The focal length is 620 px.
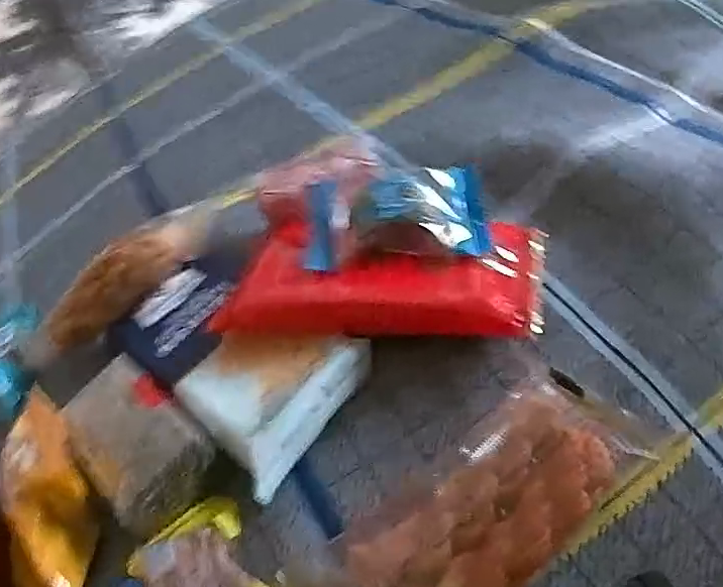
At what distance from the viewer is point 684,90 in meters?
0.257

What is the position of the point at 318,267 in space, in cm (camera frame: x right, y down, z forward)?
(-1.4, -0.9, 20.6)

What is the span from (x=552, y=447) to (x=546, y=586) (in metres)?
0.037

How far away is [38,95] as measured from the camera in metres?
0.908

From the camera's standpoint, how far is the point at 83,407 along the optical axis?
20.4cm

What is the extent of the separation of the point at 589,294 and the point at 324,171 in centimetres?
10.8

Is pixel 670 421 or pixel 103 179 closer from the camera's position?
pixel 670 421

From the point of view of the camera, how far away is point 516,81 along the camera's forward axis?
0.975 feet

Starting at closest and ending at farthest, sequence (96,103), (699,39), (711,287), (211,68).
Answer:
(711,287) < (699,39) < (211,68) < (96,103)

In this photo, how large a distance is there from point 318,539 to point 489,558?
0.055 metres

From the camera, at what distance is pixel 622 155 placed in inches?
9.43

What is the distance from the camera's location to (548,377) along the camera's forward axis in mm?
183

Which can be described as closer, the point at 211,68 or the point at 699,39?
the point at 699,39

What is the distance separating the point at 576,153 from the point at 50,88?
0.943m

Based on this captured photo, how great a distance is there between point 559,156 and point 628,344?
0.100 m

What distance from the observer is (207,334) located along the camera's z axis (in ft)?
0.732

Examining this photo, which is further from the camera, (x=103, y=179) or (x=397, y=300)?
(x=103, y=179)

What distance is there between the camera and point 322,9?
1.473ft

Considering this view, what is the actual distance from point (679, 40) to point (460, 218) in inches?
7.64

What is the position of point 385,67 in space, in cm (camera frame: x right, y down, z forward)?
(1.3, -13.4, 34.8)

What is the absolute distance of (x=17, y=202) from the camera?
16.58 inches

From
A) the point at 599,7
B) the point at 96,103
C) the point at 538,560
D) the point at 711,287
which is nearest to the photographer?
the point at 538,560

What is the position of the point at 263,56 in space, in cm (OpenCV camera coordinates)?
(-6.9, -17.0, 41.8)
